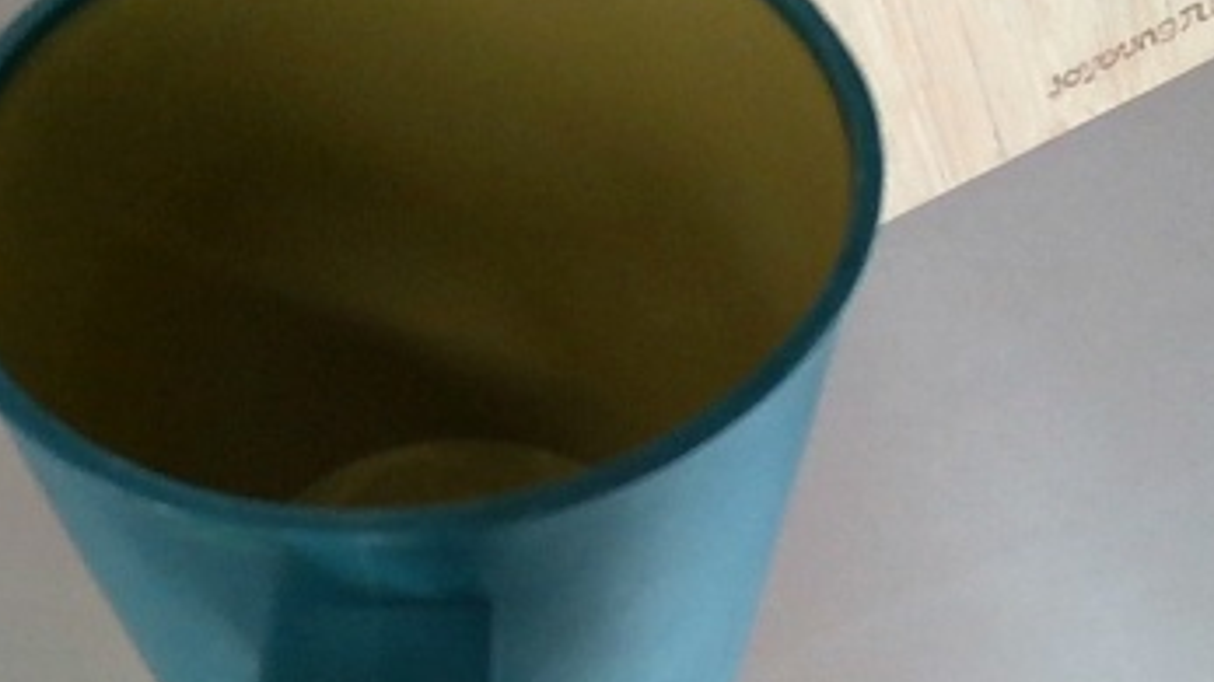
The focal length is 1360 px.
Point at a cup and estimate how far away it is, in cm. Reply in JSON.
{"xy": [439, 320], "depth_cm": 17.4}
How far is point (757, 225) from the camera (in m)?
0.13
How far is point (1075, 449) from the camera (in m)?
0.67
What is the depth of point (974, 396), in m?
0.62
